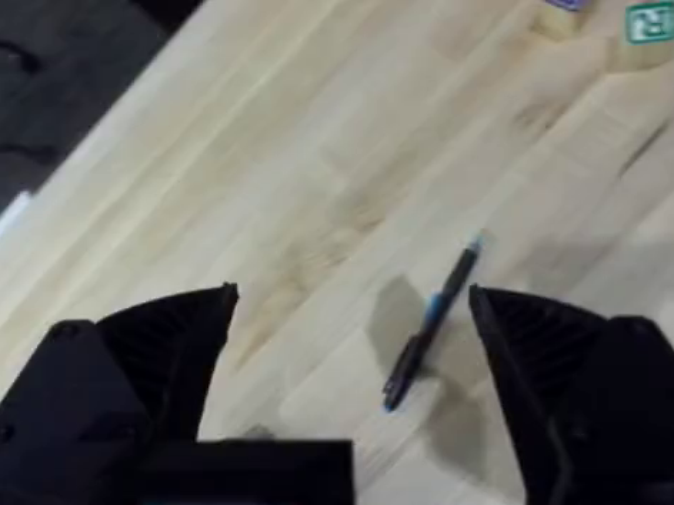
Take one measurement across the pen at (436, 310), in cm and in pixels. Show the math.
Real span ≈ 14.3 cm
Endpoints: (386, 409), (475, 235)
Span in the image = √((475 - 386)² + (409 - 235)²) = 195 px
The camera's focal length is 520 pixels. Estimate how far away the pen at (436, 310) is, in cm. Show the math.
Depth = focal length × real span / span in the image = 520 × 14.3 / 195 = 38.1 cm
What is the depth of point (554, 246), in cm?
36.6
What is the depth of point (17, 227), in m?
0.568
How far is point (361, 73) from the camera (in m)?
0.453
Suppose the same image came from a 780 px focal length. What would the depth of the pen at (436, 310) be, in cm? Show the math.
Depth = focal length × real span / span in the image = 780 × 14.3 / 195 = 57.2 cm
